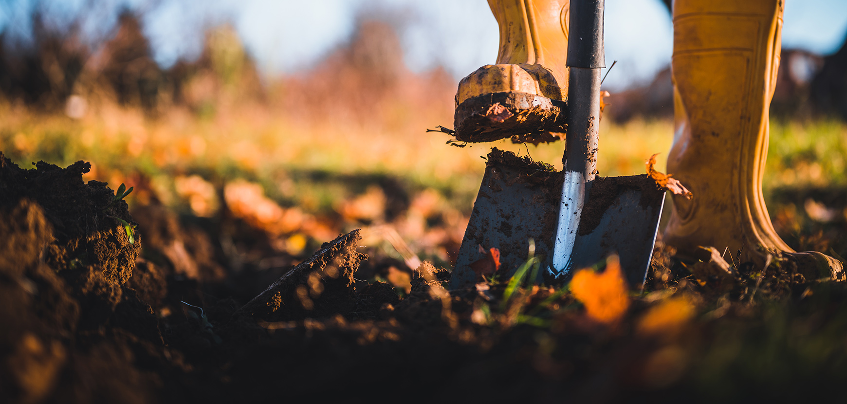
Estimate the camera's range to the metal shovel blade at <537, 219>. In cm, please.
54.9 centimeters.

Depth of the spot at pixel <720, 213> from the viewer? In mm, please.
603 millimeters.

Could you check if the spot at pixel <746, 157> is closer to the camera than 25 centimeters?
No.

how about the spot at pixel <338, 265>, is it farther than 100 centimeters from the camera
No.

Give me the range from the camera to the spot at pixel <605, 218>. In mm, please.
526 millimeters.

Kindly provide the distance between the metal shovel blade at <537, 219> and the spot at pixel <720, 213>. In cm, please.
23.3 centimeters.

